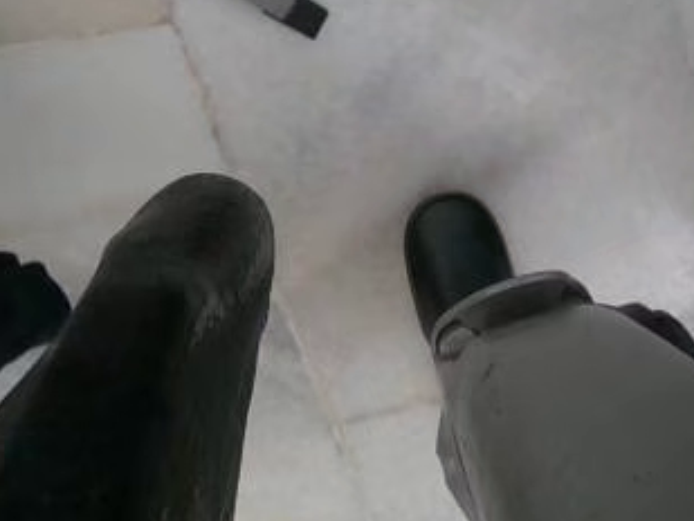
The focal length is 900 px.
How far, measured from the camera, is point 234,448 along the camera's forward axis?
0.300 ft

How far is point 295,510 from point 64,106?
31.2 centimetres

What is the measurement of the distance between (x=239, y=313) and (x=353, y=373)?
0.54 metres

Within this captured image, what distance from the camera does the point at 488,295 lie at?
15.11 inches

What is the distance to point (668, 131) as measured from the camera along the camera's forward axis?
23.01 inches

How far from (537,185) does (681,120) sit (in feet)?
0.35

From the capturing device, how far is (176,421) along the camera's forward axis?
0.221ft

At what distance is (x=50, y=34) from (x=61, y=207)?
0.367 feet

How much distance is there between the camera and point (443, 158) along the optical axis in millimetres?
594

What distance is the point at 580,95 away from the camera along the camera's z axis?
0.58 m

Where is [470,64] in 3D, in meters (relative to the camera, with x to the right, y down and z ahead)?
(0.082, -0.129, 0.582)

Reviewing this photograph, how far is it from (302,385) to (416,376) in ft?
0.26

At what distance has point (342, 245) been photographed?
23.91 inches

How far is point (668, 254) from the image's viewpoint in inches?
23.69

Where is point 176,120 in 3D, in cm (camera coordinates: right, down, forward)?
(-11.0, -9.2, 59.5)

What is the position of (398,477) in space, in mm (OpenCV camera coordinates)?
(37, 149, 635)

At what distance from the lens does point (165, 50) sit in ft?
1.92
